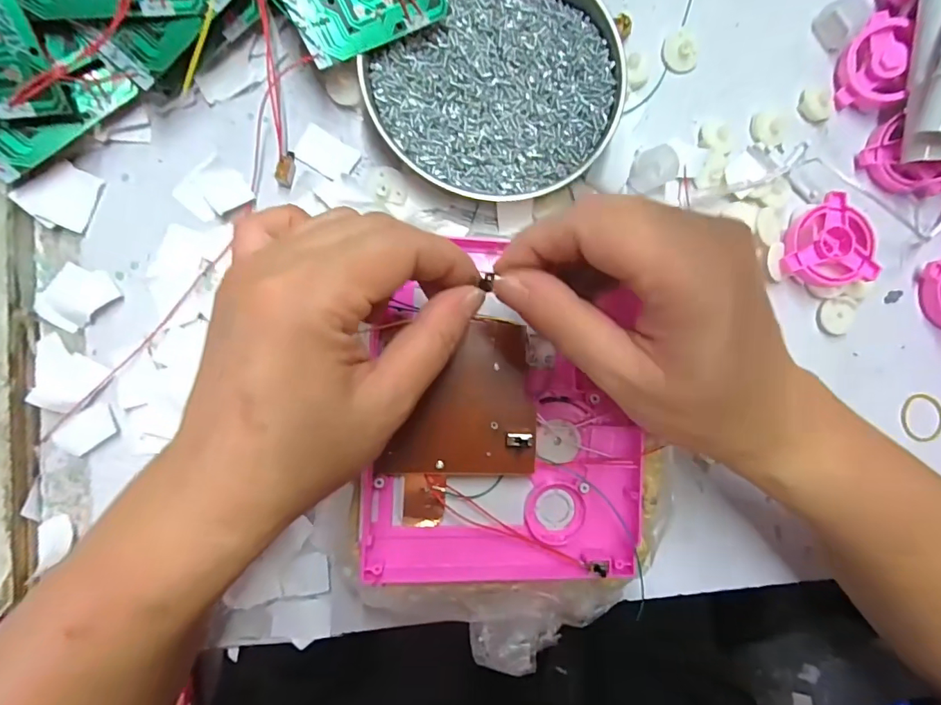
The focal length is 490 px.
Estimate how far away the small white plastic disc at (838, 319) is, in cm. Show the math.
Edge pixels: (816, 316), (856, 316)
Real span ~ 2.5 cm
Span in pixels = 856 - 816 = 40 px
Depth = focal length * real span / span in pixels = 490 * 2.5 / 40 = 30.6 cm
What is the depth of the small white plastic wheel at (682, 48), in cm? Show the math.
Edge pixels: (680, 28), (680, 74)
Real span ~ 2.7 cm
Span in pixels = 74 - 28 = 46 px
Depth = focal length * real span / span in pixels = 490 * 2.7 / 46 = 28.8 cm
